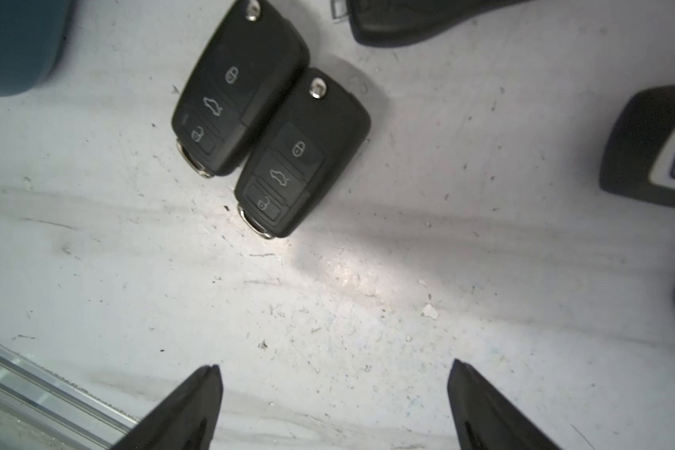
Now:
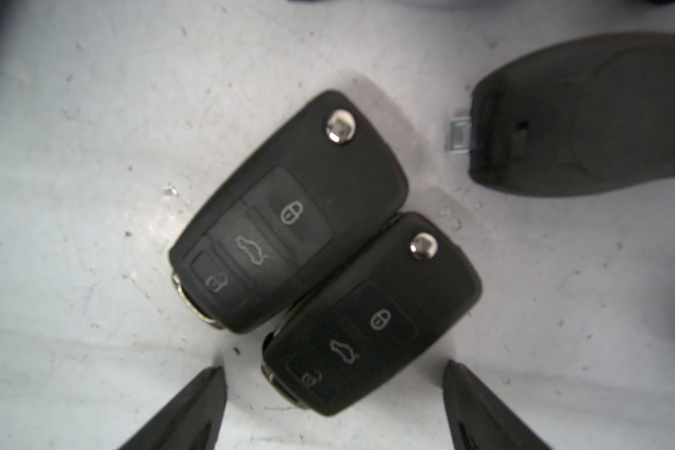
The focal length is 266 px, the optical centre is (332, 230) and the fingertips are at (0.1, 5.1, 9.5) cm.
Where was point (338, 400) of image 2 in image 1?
[282, 220]
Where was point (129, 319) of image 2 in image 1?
[160, 188]
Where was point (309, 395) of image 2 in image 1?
[263, 219]
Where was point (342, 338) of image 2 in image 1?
[276, 167]
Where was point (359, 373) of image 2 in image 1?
[290, 193]
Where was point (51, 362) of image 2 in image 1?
[119, 224]
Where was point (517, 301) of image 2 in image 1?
[424, 150]
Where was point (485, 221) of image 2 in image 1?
[385, 83]
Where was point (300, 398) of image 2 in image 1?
[259, 224]
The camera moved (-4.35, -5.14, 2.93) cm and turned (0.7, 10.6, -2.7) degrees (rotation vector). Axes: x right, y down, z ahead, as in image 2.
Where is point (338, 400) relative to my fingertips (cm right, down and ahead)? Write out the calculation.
Match in image 1: (282, 220)
Lens distortion: small
With the camera's turn undone = (282, 220) rotated by (-0.7, -10.6, 2.7) degrees = (229, 219)
Shift in y = 219 - 400 = -181 px
Pixels from centre = 219 - 230 = -11 px
Depth = (focal length * move down - pixels from centre * move ahead) / shift = (266 * (-5.14) - (-11) * 2.93) / (-181) = (-1367.24 - (-32.23)) / (-181) = -1335.01 / (-181) = 7.4 cm
Right of the camera ≈ 0.2 cm
Down from the camera ≈ 4.4 cm
From the fingertips = (right, down, depth) - fingertips = (0.2, 4.4, 7.4) - (0.1, 5.1, 9.5) = (0.1, -0.7, -2.1) cm
Between the fingers? maybe
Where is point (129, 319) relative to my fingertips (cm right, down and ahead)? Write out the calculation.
Match in image 1: (160, 188)
Lens distortion: small
With the camera's turn undone = (160, 188) rotated by (-0.7, -10.6, 2.7) degrees = (83, 174)
Shift in y = 174 - 319 = -145 px
Pixels from centre = 174 - 230 = -56 px
Depth = (focal length * move down - pixels from centre * move ahead) / shift = (266 * (-5.14) - (-56) * 2.93) / (-145) = (-1367.24 - (-164.08)) / (-145) = -1203.16 / (-145) = 8.3 cm
Right of the camera ≈ -6.3 cm
Down from the camera ≈ 2.6 cm
From the fingertips = (right, down, depth) - fingertips = (-6.3, 2.6, 8.3) - (0.1, 5.1, 9.5) = (-6.4, -2.5, -1.2) cm
Between the fingers? no
